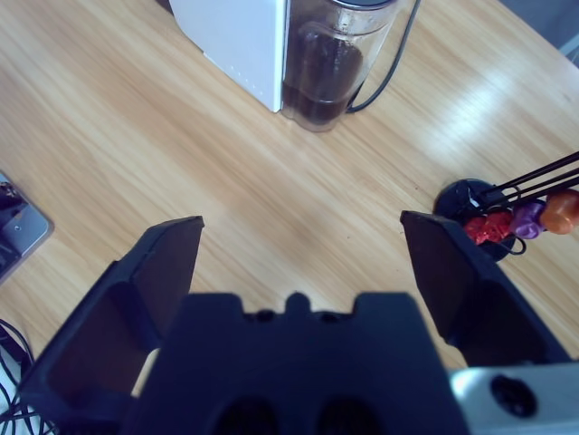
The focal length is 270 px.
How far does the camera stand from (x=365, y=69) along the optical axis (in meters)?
0.263

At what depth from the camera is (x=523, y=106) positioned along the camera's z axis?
0.389 meters

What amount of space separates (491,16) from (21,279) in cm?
73.6

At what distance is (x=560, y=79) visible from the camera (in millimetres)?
407

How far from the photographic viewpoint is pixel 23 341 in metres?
0.266

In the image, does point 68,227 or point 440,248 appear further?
point 68,227

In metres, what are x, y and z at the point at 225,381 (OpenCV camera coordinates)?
(-0.011, 0.024, 0.042)

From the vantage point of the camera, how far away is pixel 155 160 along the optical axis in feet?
1.041

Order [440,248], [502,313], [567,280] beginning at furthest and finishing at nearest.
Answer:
[567,280], [440,248], [502,313]

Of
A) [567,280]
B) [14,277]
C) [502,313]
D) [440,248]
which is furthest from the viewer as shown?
[567,280]

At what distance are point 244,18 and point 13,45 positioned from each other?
0.339m

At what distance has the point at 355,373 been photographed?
43mm

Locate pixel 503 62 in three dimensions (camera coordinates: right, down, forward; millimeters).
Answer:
(314, -255, 399)

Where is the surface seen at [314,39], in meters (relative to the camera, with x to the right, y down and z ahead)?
(0.014, -0.155, 0.218)

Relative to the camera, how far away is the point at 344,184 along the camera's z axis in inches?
13.29

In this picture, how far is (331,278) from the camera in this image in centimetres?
31.5

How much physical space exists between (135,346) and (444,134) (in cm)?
41.4

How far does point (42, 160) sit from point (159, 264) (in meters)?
0.343

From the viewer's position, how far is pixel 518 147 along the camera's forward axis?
0.375 m

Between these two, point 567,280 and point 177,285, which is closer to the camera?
point 177,285

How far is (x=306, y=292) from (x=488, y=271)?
245 mm

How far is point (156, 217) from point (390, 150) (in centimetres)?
30.0

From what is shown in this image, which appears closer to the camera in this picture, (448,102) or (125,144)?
(125,144)
